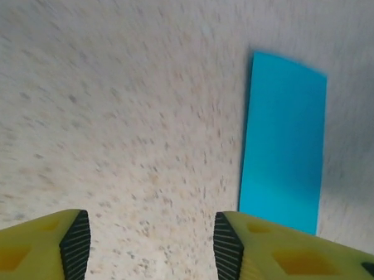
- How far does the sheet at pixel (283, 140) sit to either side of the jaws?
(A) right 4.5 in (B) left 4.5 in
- (A) right 4.5 in
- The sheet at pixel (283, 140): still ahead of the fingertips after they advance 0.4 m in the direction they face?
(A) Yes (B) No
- (B) No
